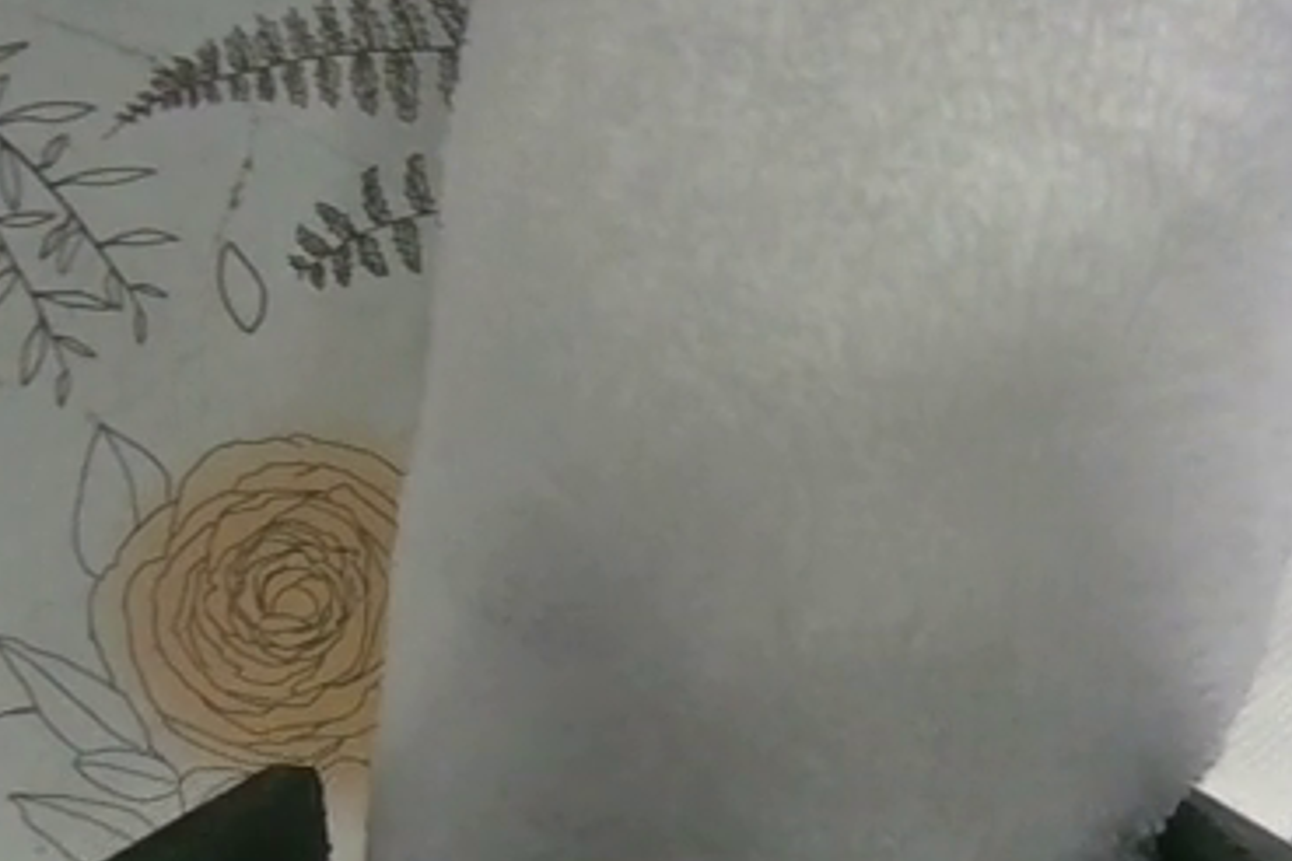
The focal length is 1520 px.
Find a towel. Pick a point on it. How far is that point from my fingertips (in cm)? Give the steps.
Where the fingertips would meet: pixel (708, 801), depth ≈ 14.9 cm
Towel: pixel (852, 481), depth ≈ 11.2 cm
Forward = object depth − fingertip depth = 11.2 − 14.9 = -3.7 cm
Right of the fingertips ≈ 1.1 cm
Down from the fingertips ≈ -2.8 cm
Total distance = √(forward² + right² + down²) = √((-3.7)² + 1.1² + (-2.8)²) = 4.8 cm
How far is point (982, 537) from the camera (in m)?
0.114
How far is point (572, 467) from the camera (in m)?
0.112
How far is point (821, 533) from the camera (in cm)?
11.3
